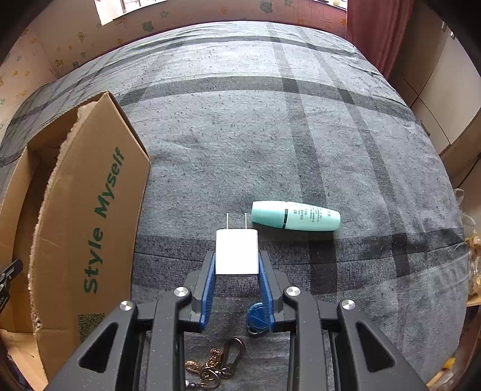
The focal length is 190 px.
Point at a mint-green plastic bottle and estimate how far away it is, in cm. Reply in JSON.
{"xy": [296, 216], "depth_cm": 16.3}
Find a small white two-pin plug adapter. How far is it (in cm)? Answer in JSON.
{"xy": [237, 251], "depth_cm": 11.4}
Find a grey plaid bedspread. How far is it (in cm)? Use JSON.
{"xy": [301, 144], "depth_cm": 21.8}
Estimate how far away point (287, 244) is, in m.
0.17
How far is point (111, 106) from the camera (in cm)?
12.0
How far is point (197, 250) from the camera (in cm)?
17.4
